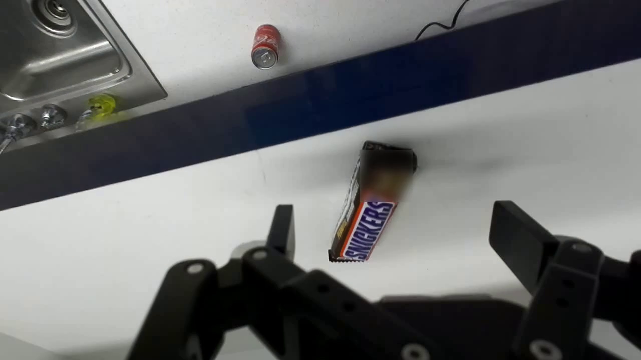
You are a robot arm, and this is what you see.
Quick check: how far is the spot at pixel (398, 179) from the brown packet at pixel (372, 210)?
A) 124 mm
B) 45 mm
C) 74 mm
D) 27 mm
D
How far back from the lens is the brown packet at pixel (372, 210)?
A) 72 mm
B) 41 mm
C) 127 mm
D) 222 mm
D
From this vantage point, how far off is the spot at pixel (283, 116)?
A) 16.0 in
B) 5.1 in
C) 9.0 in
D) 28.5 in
C
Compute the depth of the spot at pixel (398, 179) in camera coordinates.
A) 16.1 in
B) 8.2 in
B
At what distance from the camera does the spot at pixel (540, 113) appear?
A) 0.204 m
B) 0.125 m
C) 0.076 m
A
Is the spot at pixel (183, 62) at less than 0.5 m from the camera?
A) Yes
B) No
B
